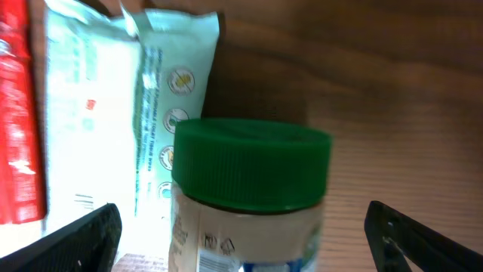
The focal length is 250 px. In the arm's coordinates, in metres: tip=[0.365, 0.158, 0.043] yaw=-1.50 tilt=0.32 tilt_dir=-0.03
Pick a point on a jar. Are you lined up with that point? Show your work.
Jar: at (250, 167)
Going straight down, the gripper lands at: (238, 224)
Error right in the picture ≈ 0.004 m
Error up in the picture ≈ 0.026 m
Picture right, in the arm's axes = (cos(yaw), sin(yaw)) = (cos(-1.50), sin(-1.50)) = (0.071, -0.997)
Picture up, in the arm's axes = (-sin(yaw), cos(yaw)) = (0.997, 0.071)
Move = error right · picture right + error up · picture up = 0.004 · (0.071, -0.997) + 0.026 · (0.997, 0.071) = (0.026, -0.002) m
Target = tip + move = (0.365, 0.158) + (0.026, -0.002) = (0.391, 0.156) m
Length of the move = √(0.026² + (-0.002)²) = 0.026 m
Lined up (within 0.02 m)? 0.026 ≥ 0.02, so no
